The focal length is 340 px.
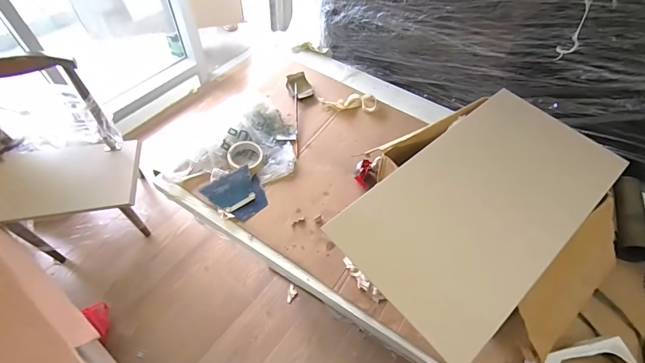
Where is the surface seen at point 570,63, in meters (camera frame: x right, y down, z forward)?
(0.604, -0.288, 0.827)

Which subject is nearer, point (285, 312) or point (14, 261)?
point (14, 261)

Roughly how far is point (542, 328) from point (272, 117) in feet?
2.691

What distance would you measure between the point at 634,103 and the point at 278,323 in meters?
1.350

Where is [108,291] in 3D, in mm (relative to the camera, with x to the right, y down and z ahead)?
(-979, 503, 1554)

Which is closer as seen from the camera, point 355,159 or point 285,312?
point 355,159

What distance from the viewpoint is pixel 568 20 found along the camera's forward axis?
0.765 metres

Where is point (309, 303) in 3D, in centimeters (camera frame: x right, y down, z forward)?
(-5.4, 52.4, 145.3)

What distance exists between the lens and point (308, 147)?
0.988 meters

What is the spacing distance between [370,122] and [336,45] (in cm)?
37.8

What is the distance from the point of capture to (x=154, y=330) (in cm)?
136.2

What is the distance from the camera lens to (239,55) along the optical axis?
8.613 ft

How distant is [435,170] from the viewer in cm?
72.3

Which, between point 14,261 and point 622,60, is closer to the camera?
point 622,60

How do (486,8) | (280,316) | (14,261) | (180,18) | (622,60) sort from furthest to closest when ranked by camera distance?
(180,18)
(280,316)
(14,261)
(486,8)
(622,60)

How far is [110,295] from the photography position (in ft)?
5.082

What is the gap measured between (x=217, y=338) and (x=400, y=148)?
1.107m

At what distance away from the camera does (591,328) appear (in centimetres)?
72.0

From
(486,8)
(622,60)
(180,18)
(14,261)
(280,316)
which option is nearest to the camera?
(622,60)

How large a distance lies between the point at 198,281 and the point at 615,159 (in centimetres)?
148.2

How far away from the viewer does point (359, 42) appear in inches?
46.30

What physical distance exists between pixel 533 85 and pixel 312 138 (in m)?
0.626

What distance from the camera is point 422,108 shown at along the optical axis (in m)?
1.099
